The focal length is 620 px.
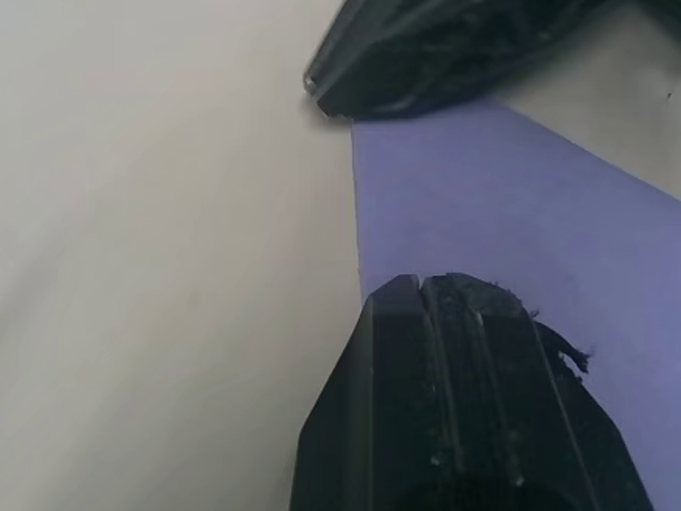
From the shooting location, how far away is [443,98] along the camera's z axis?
0.107m

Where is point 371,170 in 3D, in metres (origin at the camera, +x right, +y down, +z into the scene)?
(0.006, -0.015, 0.108)

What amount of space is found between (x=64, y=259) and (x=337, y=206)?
46mm

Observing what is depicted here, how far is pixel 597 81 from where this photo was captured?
4.43 inches

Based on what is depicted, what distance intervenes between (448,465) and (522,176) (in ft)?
0.207

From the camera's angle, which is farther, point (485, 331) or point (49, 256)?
point (49, 256)

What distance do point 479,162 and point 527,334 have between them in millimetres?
45

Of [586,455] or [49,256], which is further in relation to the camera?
[49,256]

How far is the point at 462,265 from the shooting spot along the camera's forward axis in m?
0.098

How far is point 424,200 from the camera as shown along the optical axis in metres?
0.104

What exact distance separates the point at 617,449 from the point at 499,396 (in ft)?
0.044

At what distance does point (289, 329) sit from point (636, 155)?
6.9 cm

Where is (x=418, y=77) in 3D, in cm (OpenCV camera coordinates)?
(1.3, -3.0, 10.3)

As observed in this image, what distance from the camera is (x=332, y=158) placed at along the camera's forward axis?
115 millimetres

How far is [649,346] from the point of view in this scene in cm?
8.9

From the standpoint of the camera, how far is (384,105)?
0.107m

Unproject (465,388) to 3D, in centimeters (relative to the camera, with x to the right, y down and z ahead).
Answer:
(1.3, 1.4, 6.3)

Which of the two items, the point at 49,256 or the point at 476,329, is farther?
the point at 49,256

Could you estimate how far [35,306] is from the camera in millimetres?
100

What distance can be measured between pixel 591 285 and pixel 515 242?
0.55 inches

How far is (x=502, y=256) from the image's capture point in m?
0.099
